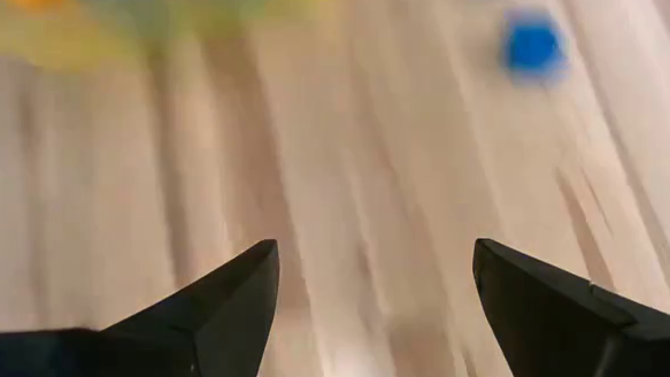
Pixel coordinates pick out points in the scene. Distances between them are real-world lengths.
The distance separating the spot at (202, 292) and the spot at (493, 363) is roughly 21.7 cm.
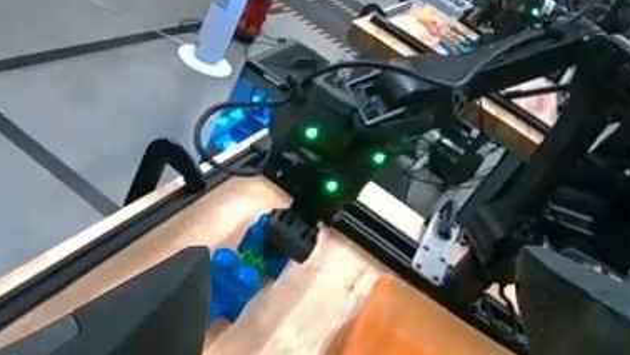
The distance separating the spot at (184, 64) and the spot at (112, 14) is roughly 51.4 cm.
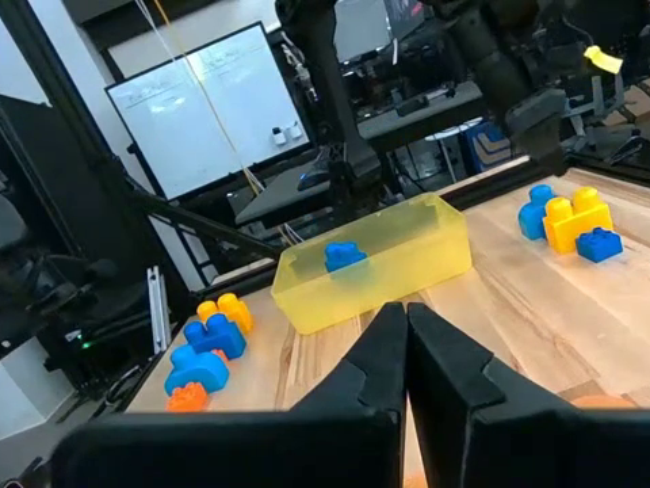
The distance separating the spot at (526, 125) and the spot at (222, 25) is roughly 271.6 cm.
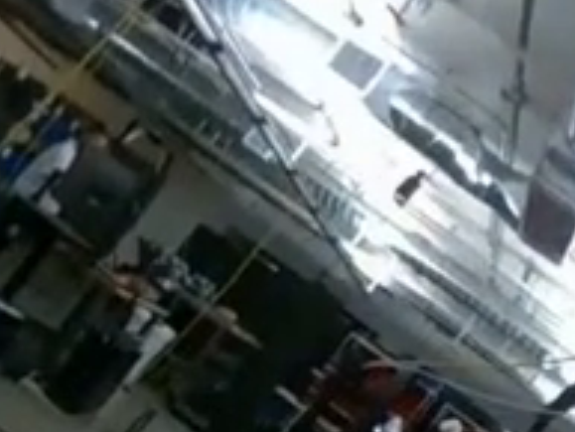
The distance separating the spot at (129, 87) and the spot at (332, 28) is roughly 121.8 cm.
